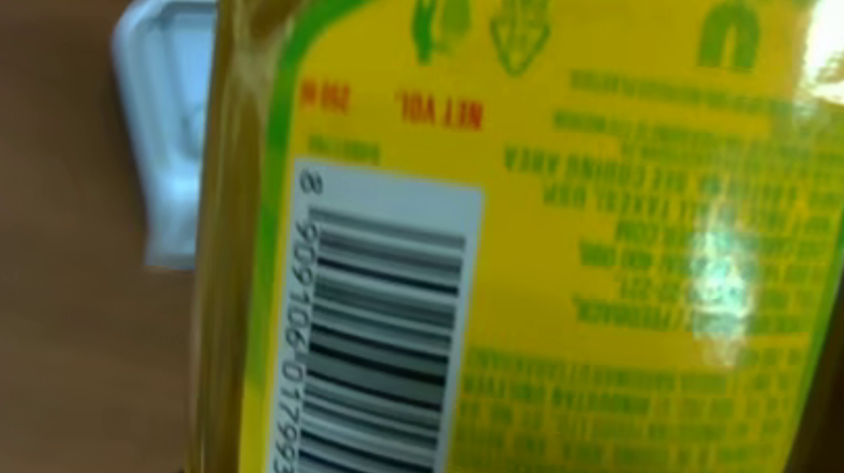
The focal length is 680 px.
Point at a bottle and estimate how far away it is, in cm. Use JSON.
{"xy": [565, 61], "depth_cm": 5.2}
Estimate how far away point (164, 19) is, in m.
0.331
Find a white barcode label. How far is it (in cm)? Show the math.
Location: (384, 227)
Edges: (278, 351), (455, 376)
Size in pixels = √((455 - 278)² + (376 - 351)²) = 179 px
Actual size ≈ 1.5 cm
Distance from the camera = focal length · actual size / size in pixels = 680 · 1.5 / 179 = 5.7 cm
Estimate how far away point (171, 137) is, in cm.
32.9
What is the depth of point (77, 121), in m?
0.374
